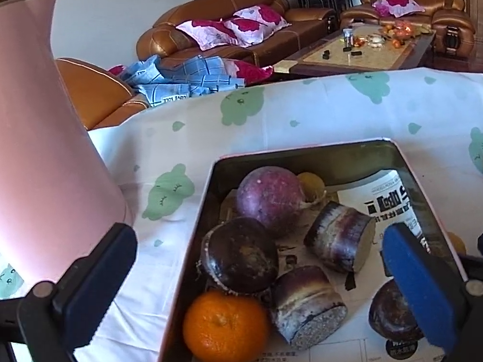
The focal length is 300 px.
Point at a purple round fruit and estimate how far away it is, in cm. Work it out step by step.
Location: (270, 200)
Edges: (242, 179), (299, 217)
Apparent size = √((299 − 242)² + (217 − 179)²) = 69 px
True size ≈ 4.8 cm
Distance from the camera = focal length × true size ÷ apparent size = 300 × 4.8 ÷ 69 = 20.9 cm
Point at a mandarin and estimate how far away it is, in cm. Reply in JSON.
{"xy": [226, 326], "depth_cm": 12.5}
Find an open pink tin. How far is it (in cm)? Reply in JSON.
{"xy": [306, 154], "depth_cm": 23.8}
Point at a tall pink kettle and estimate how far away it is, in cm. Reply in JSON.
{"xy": [10, 139], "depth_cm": 14.7}
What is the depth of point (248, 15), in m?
2.72
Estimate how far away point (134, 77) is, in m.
1.22
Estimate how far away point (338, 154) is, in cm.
23.6
